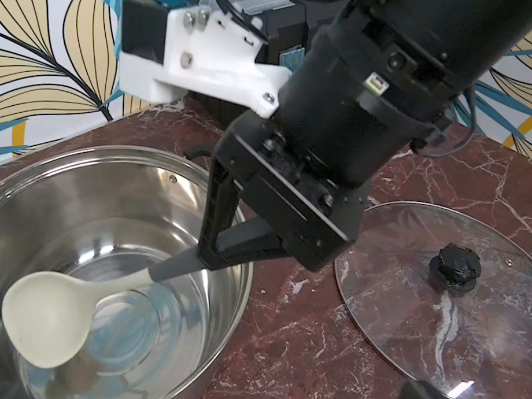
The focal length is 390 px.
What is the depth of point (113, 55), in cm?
64.1
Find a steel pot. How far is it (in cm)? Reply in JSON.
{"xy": [102, 210], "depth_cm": 43.2}
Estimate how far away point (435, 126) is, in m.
0.153
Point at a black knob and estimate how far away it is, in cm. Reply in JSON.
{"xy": [456, 266], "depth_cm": 40.3}
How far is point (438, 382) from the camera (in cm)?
36.6
